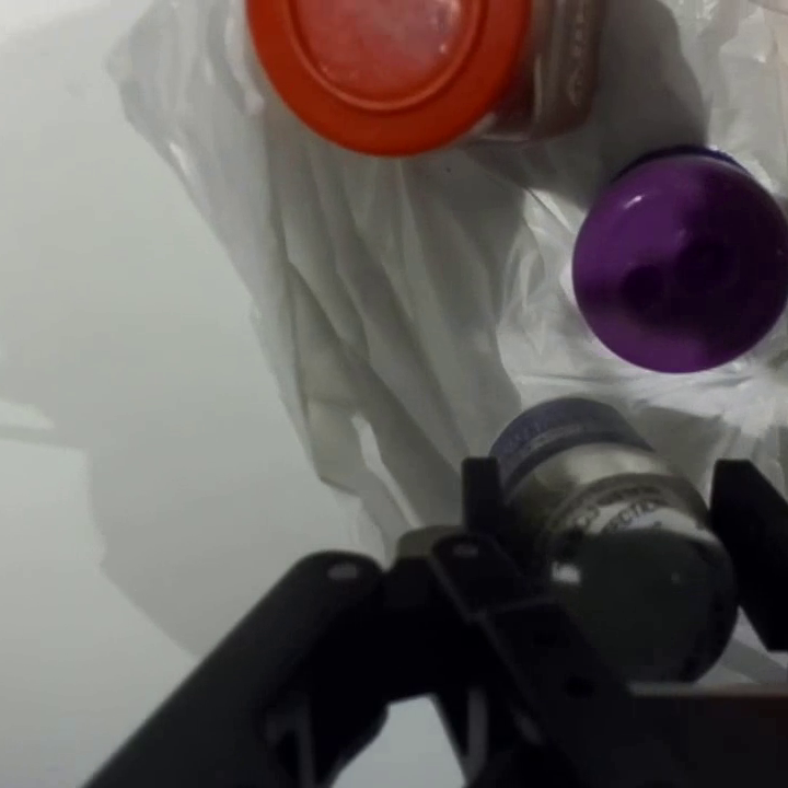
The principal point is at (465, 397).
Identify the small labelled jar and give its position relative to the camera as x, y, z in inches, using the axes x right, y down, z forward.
(1.0, 0.9, 5.4)

